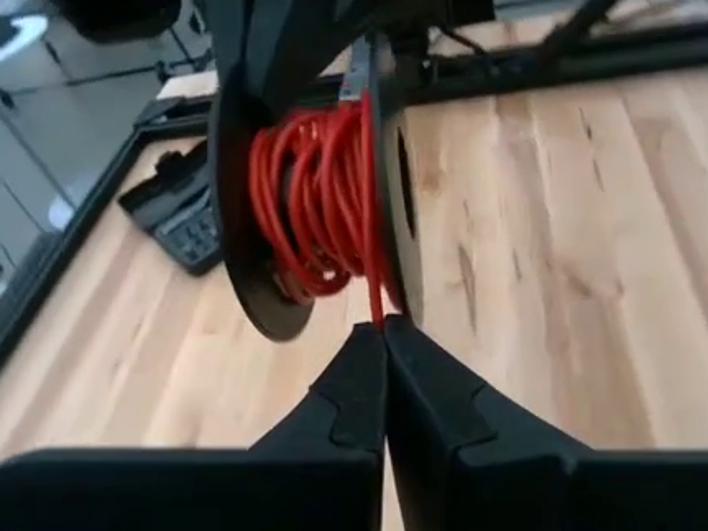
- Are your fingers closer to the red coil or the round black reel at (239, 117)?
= red coil
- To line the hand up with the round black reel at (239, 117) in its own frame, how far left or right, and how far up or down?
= left: 1.2 inches and up: 1.7 inches
